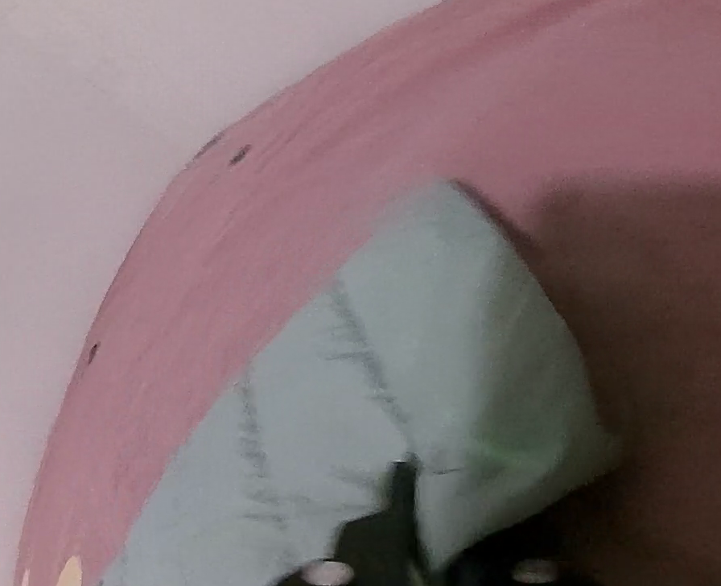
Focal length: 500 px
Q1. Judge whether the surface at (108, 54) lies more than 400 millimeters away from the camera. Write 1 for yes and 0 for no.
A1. 1

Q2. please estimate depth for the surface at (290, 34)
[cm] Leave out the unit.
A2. 51.6

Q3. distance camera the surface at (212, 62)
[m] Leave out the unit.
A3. 0.611

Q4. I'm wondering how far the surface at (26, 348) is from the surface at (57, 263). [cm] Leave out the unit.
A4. 14.1

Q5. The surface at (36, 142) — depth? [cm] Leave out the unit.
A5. 65.3

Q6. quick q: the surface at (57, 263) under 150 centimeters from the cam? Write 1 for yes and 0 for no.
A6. 1

